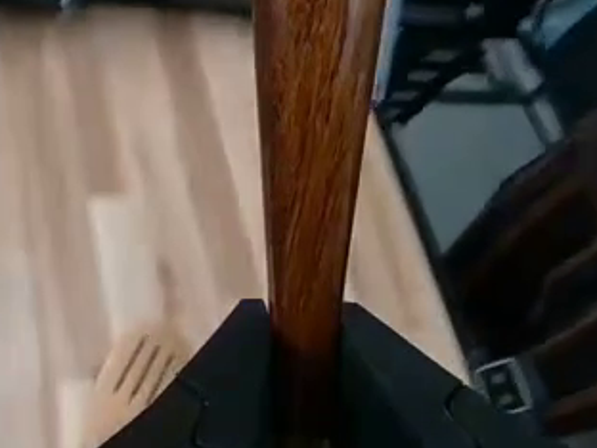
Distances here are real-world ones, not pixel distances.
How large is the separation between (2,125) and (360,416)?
1.578 feet

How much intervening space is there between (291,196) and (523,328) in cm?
109.8

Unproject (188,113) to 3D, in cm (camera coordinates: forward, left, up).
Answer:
(57.5, 10.4, 10.2)

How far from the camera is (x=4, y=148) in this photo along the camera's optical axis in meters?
0.475

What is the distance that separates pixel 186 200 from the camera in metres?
0.532

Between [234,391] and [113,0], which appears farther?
[113,0]

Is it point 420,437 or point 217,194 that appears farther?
point 217,194

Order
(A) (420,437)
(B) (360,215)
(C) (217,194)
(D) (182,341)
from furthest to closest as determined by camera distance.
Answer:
(B) (360,215) > (C) (217,194) > (D) (182,341) > (A) (420,437)

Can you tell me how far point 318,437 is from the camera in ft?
0.316

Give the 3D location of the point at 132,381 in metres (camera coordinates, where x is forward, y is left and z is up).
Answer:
(0.433, 0.119, -0.113)

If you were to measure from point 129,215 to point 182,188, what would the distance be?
0.187 feet

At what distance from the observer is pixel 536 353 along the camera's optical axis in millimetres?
1061

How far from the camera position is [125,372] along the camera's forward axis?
0.437 meters

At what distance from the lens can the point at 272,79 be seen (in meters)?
0.079

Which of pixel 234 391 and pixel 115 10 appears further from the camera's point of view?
pixel 115 10

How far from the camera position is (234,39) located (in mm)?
644

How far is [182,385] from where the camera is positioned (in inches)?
2.89

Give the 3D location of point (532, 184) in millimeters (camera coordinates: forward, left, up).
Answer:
(941, -340, 57)

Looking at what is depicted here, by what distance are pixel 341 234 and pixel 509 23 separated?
826 millimetres

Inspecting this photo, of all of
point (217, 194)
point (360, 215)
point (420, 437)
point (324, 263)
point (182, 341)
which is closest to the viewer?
point (420, 437)

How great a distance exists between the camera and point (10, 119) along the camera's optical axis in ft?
1.598

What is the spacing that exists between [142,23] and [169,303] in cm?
28.6

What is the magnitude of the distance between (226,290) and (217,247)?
0.126 ft
